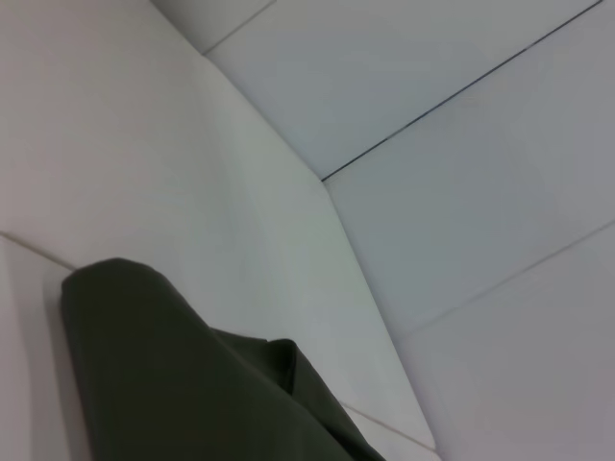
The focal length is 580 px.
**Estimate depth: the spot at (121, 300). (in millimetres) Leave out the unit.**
339

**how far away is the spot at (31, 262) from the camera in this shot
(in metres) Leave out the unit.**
0.334

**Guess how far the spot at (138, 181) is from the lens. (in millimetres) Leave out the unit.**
501

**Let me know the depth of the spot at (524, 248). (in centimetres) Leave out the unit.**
96.1

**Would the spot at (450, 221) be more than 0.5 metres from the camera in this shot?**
yes

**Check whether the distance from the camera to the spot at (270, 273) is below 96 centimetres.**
yes

